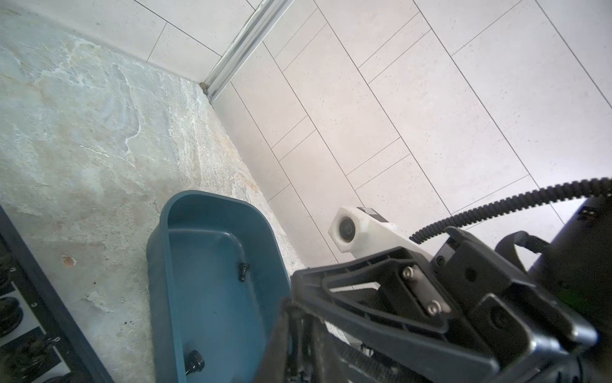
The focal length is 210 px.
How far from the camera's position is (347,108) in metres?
0.465

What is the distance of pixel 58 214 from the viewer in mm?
197

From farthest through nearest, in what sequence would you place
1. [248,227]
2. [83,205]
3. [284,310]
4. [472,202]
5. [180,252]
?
[472,202] → [248,227] → [180,252] → [83,205] → [284,310]

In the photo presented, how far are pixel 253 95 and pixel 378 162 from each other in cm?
34.5

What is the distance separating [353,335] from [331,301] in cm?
1.5

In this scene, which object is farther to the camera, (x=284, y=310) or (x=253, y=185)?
(x=253, y=185)

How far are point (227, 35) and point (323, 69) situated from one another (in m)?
0.229

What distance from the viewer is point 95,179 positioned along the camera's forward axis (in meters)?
0.236

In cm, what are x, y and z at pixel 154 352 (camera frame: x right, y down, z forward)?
(-13.2, 13.0, 20.0)

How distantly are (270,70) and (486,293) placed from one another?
1.838 ft

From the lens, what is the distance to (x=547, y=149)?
0.360 m

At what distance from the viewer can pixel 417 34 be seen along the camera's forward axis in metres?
0.398

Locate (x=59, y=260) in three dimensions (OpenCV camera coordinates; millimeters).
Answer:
(-203, 45, 183)

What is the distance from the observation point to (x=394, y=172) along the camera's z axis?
451mm

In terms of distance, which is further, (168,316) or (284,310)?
(168,316)

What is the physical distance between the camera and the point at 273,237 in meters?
0.327

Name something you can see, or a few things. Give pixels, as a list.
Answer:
- teal tray (158, 282)

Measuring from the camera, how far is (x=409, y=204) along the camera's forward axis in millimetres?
449
